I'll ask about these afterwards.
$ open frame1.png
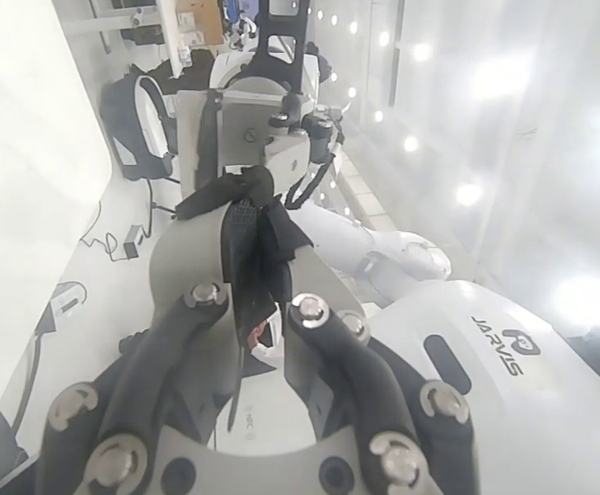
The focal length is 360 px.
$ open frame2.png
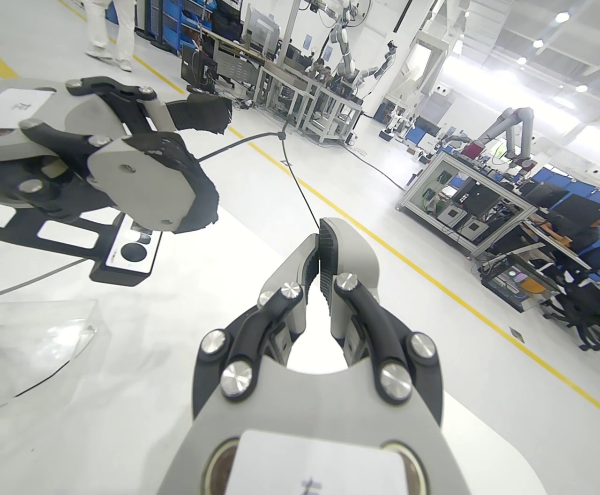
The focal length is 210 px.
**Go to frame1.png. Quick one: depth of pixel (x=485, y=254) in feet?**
18.2 feet

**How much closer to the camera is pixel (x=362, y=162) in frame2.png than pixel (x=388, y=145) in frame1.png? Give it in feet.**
9.1 feet

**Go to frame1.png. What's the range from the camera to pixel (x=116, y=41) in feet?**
8.7 feet

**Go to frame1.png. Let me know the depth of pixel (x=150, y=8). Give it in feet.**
6.6 feet

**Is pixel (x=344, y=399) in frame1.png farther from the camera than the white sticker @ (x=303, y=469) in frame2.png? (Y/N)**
Y

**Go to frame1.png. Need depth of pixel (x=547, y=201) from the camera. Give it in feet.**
15.1 feet

